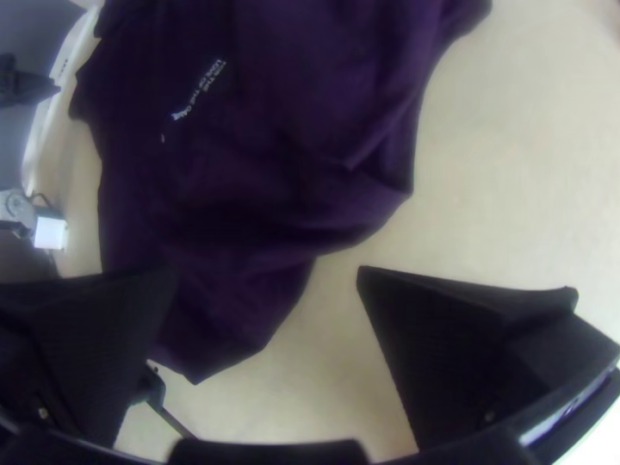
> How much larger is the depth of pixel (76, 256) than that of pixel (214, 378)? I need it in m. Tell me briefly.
The extra depth of pixel (76, 256) over pixel (214, 378) is 0.121 metres.
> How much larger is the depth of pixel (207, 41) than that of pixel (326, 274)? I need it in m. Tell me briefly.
The extra depth of pixel (207, 41) over pixel (326, 274) is 0.038 metres.
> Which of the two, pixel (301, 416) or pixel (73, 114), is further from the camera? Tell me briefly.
Given pixel (301, 416) and pixel (73, 114), the farther one from the lens is pixel (73, 114).
